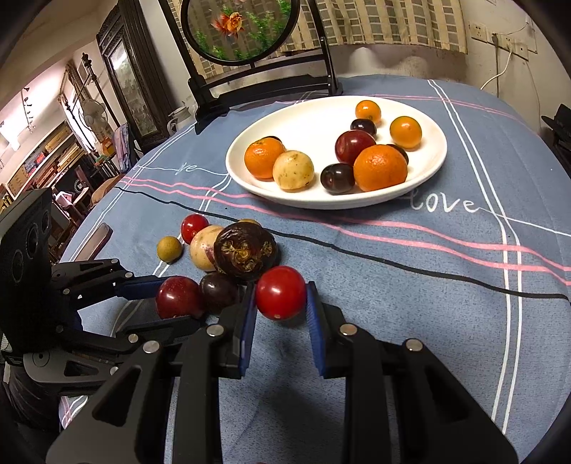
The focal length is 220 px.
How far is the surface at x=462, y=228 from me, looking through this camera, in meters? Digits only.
0.127
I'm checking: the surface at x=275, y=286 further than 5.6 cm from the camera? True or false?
True.
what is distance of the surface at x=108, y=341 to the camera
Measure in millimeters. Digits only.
89
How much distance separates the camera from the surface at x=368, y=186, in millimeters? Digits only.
155
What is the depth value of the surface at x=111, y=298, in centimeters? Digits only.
19.0
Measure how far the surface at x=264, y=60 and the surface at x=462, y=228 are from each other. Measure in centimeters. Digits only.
108.7
